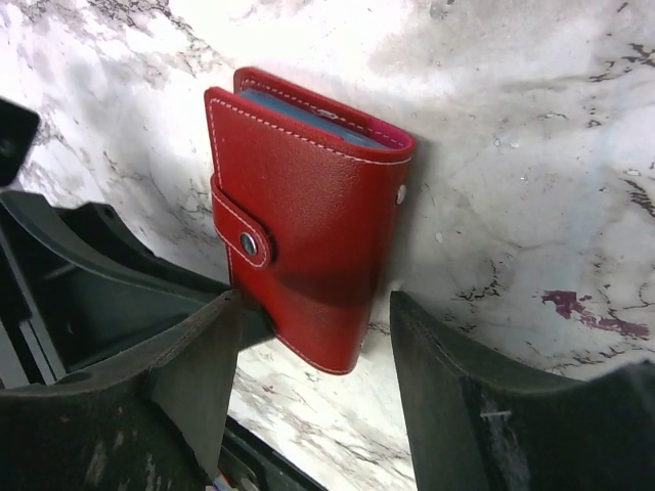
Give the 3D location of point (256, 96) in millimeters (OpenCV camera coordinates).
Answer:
(-25, -52, 137)

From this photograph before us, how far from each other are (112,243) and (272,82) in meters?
0.128

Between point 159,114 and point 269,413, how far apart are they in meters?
0.205

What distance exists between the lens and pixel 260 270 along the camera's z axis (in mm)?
163

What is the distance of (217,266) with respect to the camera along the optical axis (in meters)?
0.229

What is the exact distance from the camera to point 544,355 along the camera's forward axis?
0.122 meters

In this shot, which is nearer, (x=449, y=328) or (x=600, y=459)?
(x=600, y=459)

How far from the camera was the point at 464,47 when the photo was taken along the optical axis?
98 mm

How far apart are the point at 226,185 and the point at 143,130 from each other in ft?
0.311

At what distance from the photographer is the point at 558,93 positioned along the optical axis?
0.295ft

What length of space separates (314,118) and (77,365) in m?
0.138

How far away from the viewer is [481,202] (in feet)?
0.371

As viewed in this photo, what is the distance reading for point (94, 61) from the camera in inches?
8.35

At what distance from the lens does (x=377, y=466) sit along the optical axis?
219 mm

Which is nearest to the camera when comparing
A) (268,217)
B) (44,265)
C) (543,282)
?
(543,282)

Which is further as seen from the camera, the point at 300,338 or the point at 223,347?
the point at 300,338

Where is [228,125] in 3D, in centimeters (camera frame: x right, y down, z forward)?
(-3.4, -4.1, 13.3)
